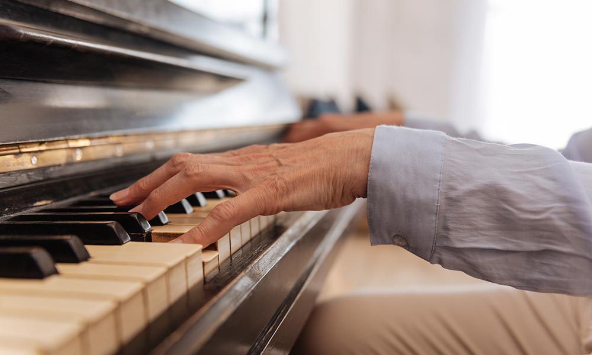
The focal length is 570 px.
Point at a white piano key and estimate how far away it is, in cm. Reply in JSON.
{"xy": [126, 274], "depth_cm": 27.5}
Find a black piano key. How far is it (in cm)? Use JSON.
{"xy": [117, 216], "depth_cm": 34.3}
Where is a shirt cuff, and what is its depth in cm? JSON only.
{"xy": [405, 187], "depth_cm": 39.2}
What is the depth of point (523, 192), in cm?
37.1
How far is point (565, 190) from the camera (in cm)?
36.8
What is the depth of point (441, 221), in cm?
38.7
